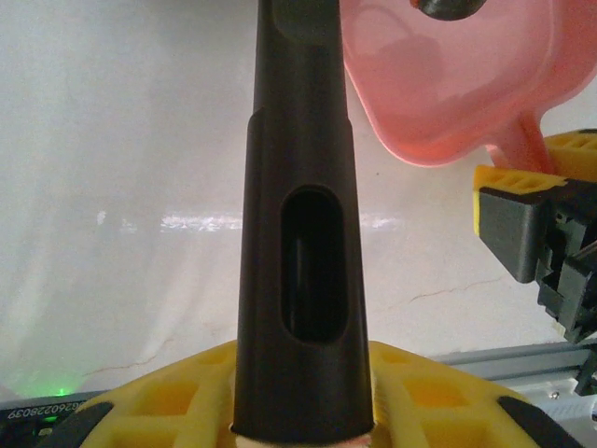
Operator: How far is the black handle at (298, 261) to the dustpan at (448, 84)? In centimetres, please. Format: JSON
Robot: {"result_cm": 19.5}
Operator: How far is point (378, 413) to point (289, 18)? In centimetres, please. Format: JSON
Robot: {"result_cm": 8.7}
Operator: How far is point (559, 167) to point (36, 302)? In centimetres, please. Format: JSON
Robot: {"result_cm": 30.5}
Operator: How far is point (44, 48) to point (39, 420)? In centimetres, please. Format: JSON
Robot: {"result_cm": 23.2}
